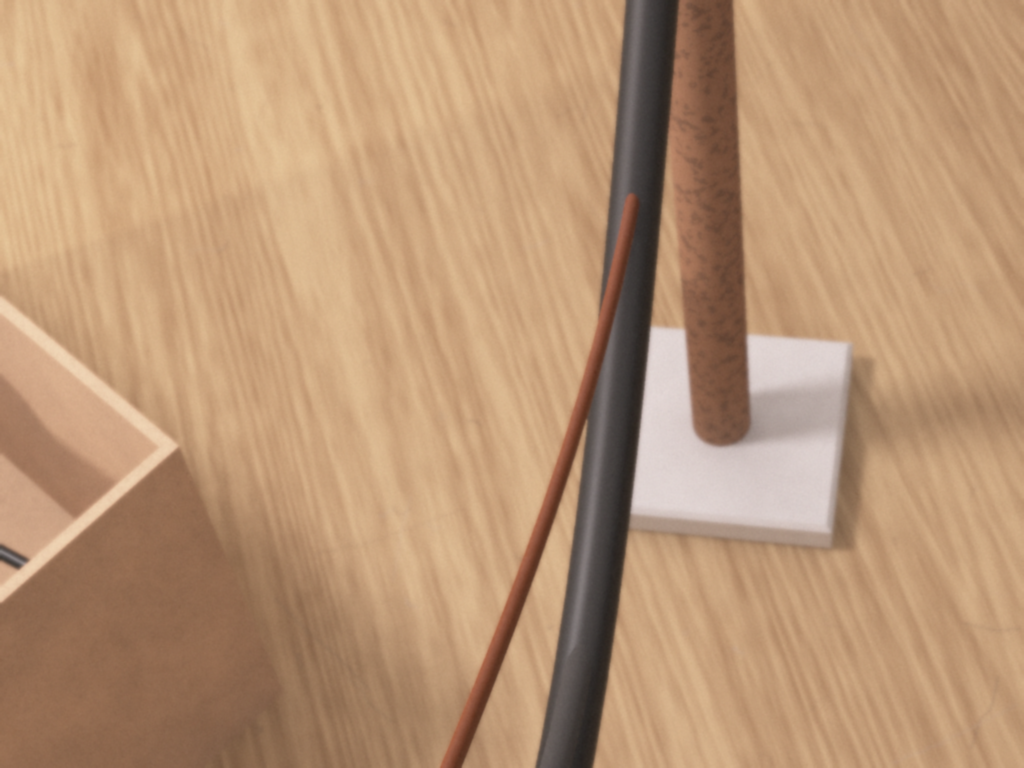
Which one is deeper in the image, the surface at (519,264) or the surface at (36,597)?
the surface at (519,264)
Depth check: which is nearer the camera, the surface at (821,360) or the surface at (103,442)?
the surface at (103,442)
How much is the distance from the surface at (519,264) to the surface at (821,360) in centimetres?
13.5 centimeters
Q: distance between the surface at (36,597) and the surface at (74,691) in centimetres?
5.7 centimeters
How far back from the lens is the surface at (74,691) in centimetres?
74.6 centimeters
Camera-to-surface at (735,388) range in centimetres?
84.2 centimeters
